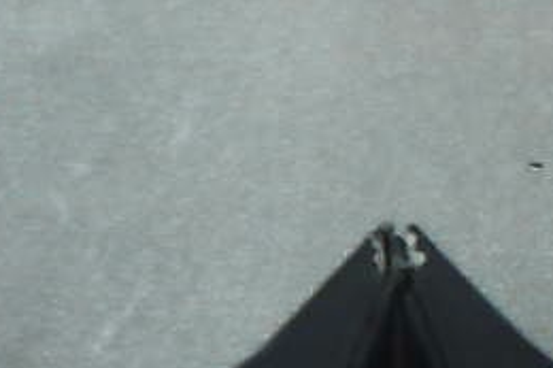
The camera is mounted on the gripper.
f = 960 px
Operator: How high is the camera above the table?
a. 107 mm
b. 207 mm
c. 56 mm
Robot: b
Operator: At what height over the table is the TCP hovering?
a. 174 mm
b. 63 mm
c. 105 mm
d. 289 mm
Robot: c
